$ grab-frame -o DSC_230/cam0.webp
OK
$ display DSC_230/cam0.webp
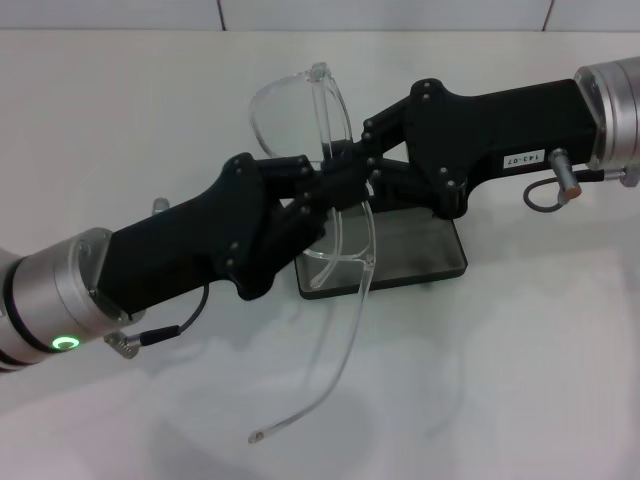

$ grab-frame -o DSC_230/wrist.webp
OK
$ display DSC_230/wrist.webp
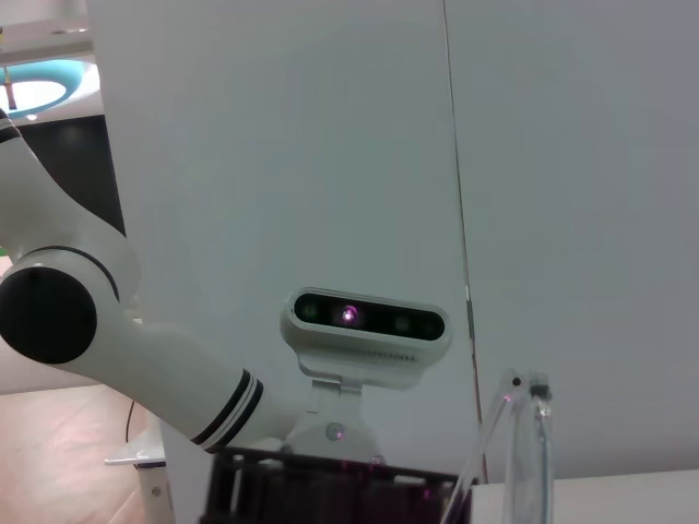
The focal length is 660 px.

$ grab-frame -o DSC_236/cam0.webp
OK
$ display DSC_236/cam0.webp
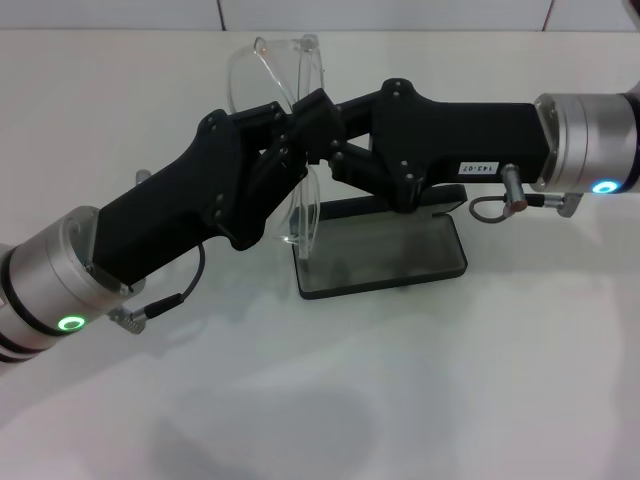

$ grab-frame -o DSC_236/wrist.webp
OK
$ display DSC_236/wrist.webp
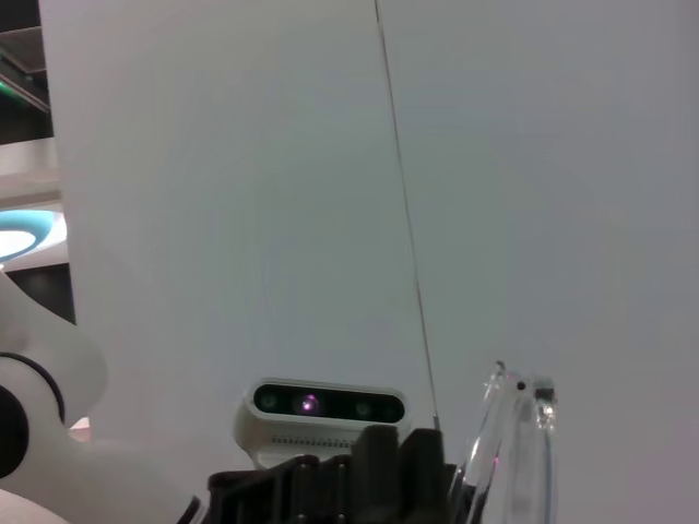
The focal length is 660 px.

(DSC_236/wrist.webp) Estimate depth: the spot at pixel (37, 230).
119 inches.
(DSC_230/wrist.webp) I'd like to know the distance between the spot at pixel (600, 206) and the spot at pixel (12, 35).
109 inches.
